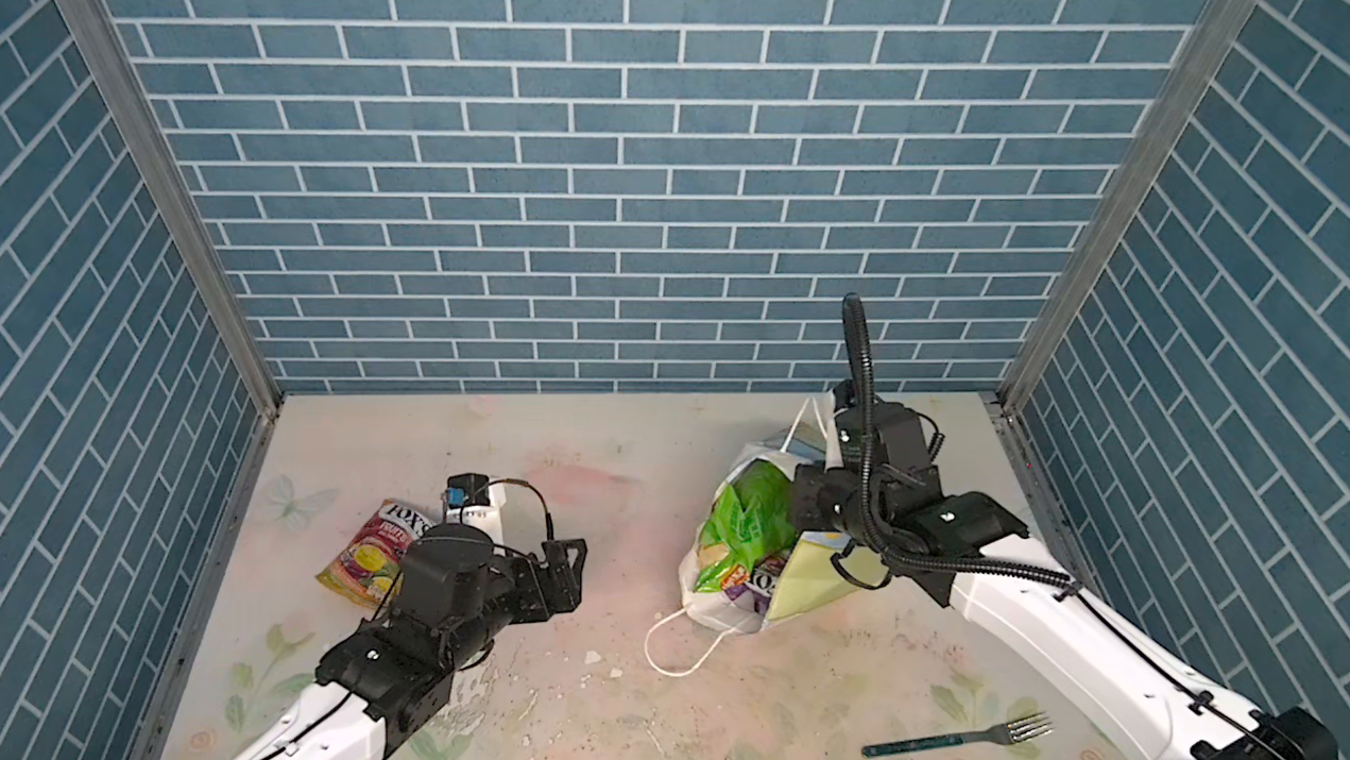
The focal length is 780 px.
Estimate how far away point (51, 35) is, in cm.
82.4
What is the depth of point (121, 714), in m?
0.910
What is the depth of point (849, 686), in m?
0.937
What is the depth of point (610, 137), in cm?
96.1
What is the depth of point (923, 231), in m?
1.065
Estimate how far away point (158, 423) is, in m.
0.992
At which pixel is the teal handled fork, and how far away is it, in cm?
(1015, 730), 88.1 cm
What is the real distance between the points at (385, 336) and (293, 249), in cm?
17.9
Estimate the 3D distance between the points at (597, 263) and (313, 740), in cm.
76.4
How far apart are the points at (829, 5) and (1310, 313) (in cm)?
56.6
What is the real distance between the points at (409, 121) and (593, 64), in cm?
23.4
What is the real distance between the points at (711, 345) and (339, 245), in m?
0.559
